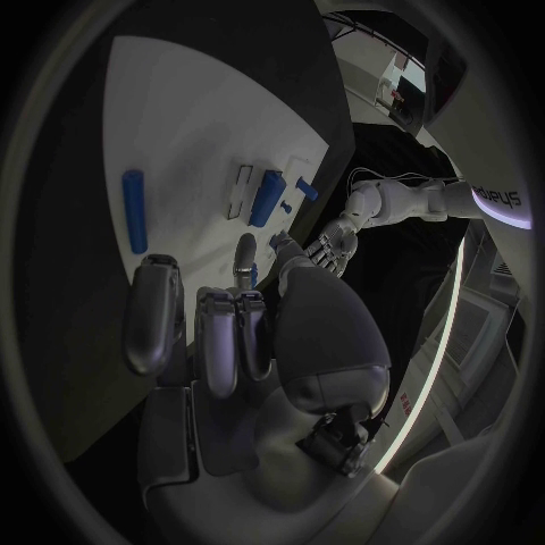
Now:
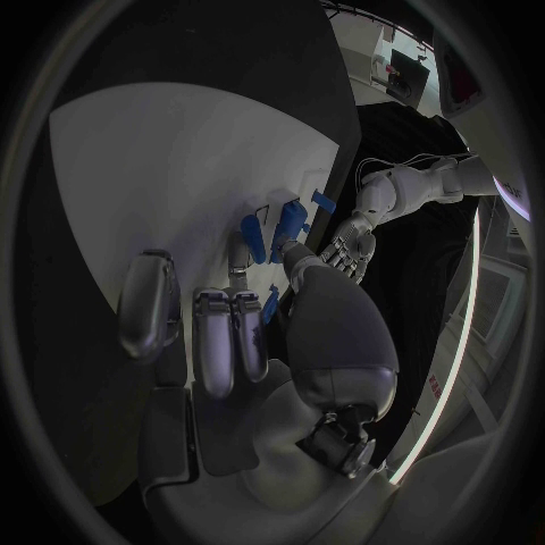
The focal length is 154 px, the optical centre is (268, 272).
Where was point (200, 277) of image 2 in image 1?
[182, 217]
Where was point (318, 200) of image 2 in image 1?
[303, 188]
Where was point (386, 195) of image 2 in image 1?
[371, 201]
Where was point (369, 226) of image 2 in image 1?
[354, 228]
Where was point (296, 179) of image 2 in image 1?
[282, 159]
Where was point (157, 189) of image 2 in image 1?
[164, 119]
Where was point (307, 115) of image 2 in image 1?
[298, 105]
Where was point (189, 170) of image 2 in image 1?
[190, 115]
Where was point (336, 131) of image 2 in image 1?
[328, 131]
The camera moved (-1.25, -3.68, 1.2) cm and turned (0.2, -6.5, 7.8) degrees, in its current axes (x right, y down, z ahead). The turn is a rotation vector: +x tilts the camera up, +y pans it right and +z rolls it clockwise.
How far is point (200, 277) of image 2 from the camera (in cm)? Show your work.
Same point in image 1: (182, 217)
Lens distortion: too large to triangulate
Depth ≈ 13.3 cm
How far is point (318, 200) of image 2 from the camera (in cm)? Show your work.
Same point in image 1: (303, 188)
Lens distortion: too large to triangulate
Depth ≈ 25.9 cm
